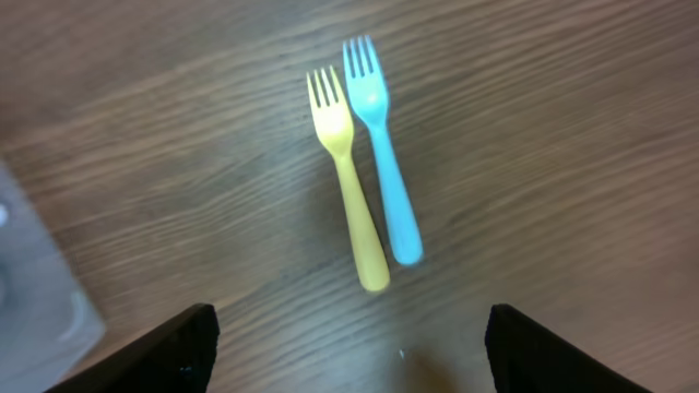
Looking at pixel (469, 84) and pixel (649, 369), the camera sits closer to pixel (469, 84).
Judging by eye, pixel (51, 276) is 25.9 cm from the camera.
The estimated depth of pixel (524, 135) from the camera is 25.2 cm.
